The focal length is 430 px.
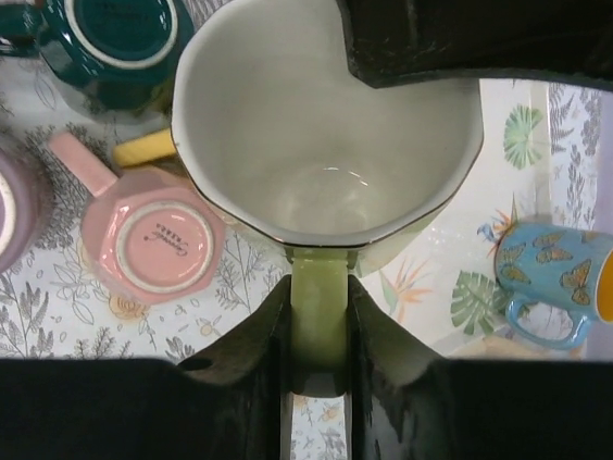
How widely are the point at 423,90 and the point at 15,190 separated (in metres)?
0.19

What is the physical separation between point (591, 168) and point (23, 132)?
0.62 m

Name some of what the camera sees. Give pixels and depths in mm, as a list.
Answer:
- paler pink mug (149, 243): 214 mm
- blue mug (562, 281): 404 mm

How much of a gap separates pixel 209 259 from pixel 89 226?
0.06 m

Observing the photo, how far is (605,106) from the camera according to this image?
0.54 meters

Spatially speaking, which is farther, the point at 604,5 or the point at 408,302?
the point at 408,302

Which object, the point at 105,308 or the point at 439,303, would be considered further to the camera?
the point at 439,303

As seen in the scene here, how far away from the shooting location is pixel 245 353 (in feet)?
0.26

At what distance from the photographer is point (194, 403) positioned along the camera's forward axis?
40 millimetres

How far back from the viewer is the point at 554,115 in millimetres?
493

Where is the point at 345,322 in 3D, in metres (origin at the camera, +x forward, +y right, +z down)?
(0.108, 0.010, 0.023)

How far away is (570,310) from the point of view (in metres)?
0.41

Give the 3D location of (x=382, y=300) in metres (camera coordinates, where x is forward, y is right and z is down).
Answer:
(0.416, 0.074, 0.069)

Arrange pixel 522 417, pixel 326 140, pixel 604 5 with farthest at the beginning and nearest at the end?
pixel 326 140, pixel 604 5, pixel 522 417

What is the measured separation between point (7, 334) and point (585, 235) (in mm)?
496

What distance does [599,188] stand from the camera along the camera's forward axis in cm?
55.9

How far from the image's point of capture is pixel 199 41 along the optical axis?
0.12 metres

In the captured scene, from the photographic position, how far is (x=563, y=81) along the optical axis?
0.08m
